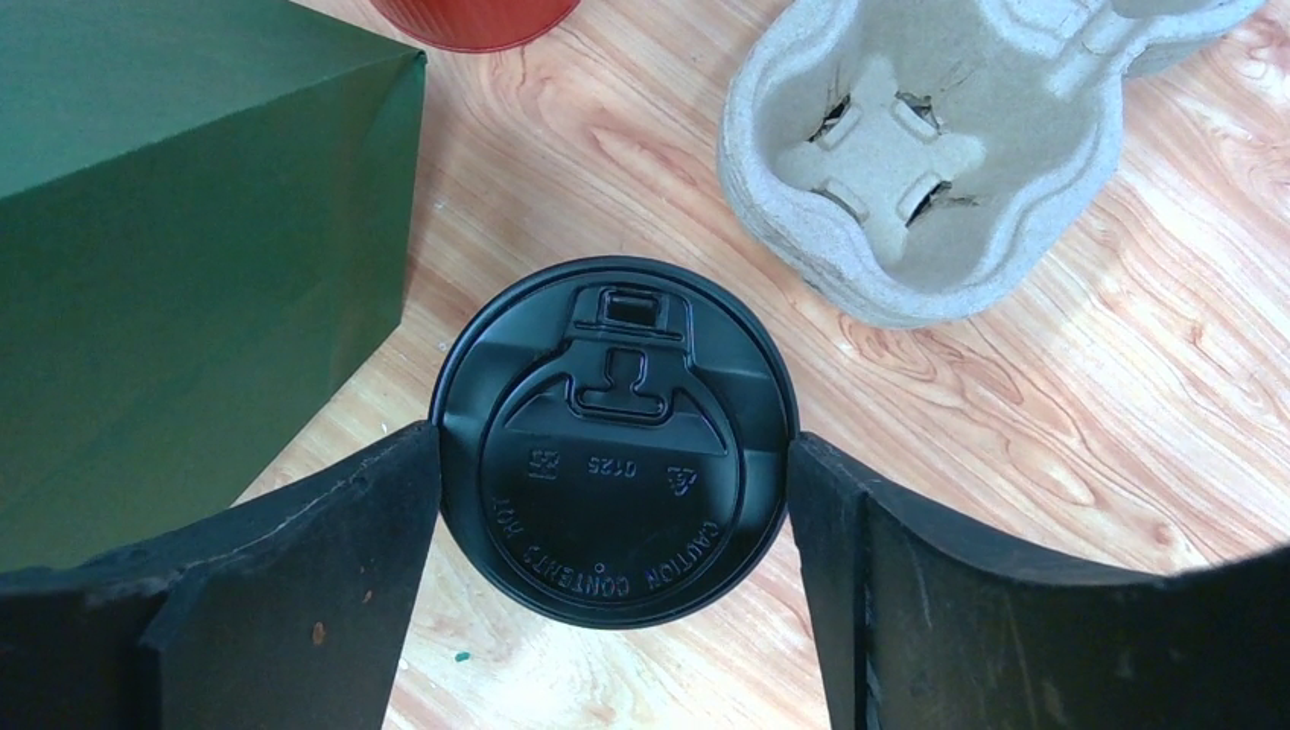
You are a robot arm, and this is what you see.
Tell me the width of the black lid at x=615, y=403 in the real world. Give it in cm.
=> 7.7
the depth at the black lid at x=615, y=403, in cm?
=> 14.0
